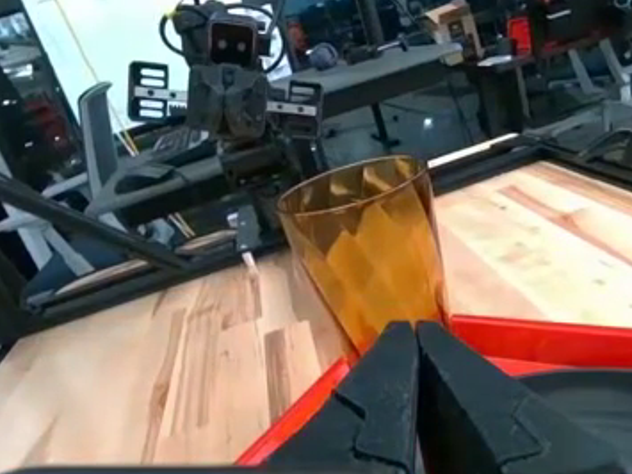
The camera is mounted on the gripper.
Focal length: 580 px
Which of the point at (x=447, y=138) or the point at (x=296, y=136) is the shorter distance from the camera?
the point at (x=296, y=136)
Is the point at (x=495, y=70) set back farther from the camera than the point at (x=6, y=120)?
no
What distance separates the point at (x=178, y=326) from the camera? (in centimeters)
62.9 centimeters
